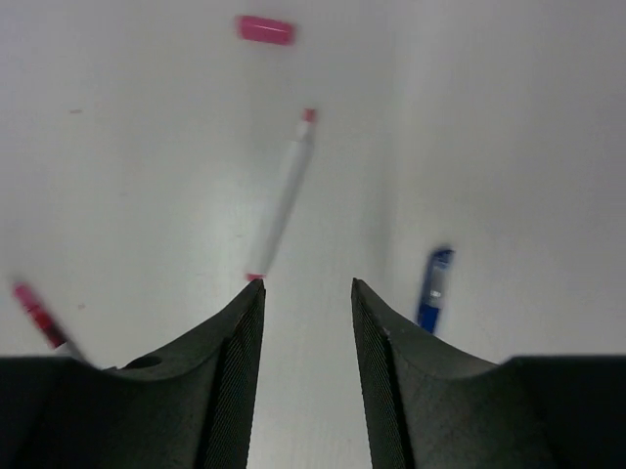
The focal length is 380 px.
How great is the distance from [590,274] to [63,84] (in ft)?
1.155

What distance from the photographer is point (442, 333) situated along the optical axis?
0.239m

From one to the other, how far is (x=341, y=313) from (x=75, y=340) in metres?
0.200

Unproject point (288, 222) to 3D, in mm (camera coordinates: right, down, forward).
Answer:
(-15, -8, 242)

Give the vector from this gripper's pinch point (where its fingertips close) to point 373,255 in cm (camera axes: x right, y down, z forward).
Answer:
(4.0, -0.8, 8.9)

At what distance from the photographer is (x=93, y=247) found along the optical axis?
268 millimetres

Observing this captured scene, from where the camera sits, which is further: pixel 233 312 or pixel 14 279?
pixel 14 279

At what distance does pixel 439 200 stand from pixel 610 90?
106 millimetres

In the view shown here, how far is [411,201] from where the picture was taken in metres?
0.229

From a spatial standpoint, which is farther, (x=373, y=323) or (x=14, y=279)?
(x=14, y=279)

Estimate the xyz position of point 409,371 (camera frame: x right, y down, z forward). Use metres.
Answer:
(0.017, 0.024, 0.067)

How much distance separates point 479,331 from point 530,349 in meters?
0.032

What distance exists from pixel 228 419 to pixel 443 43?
0.218 metres

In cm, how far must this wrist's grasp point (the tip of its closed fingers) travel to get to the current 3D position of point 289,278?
10.1

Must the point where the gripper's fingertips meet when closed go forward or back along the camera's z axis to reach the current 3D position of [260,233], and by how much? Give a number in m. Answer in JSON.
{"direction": "forward", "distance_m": 0.097}

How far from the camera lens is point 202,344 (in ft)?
0.281

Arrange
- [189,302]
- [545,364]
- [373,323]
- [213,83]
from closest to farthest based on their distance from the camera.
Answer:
[545,364], [373,323], [213,83], [189,302]

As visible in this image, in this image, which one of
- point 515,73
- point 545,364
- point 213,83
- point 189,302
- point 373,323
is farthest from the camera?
point 189,302

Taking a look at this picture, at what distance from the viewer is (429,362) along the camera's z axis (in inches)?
2.83

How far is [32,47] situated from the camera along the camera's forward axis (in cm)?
25.2

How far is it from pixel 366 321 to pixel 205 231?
6.64 inches

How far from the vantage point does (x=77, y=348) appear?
28.2 cm

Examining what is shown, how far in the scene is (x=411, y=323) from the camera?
0.325 ft

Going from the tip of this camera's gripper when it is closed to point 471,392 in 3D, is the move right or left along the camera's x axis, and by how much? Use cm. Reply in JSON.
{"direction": "right", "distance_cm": 2.1}

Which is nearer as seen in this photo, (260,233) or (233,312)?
(233,312)

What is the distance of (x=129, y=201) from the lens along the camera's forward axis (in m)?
0.258

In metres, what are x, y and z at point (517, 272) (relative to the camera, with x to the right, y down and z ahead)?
(0.123, 0.022, 0.226)
